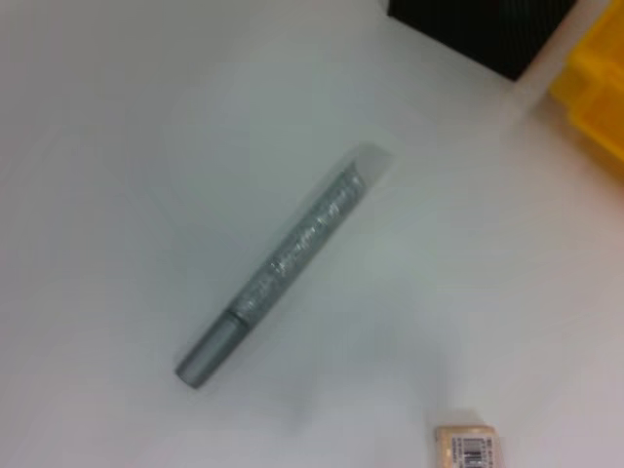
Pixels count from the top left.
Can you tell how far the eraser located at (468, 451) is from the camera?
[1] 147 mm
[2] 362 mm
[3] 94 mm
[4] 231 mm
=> [4] 231 mm
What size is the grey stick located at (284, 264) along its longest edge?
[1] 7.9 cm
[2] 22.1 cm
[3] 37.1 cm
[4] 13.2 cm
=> [4] 13.2 cm
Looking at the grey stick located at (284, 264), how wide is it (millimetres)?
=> 16 mm.
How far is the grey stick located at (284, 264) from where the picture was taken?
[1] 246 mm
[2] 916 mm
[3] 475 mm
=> [1] 246 mm
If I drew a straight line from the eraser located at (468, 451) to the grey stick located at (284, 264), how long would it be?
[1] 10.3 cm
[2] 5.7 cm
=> [1] 10.3 cm
